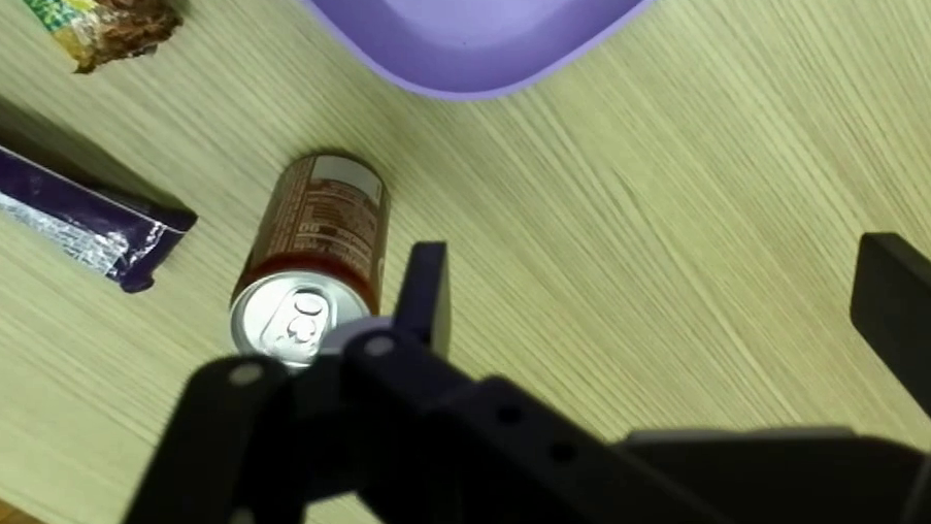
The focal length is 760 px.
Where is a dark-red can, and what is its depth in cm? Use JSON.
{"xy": [324, 226], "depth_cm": 30.3}
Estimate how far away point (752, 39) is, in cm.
36.1
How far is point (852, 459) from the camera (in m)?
0.094
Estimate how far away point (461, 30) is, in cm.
34.7
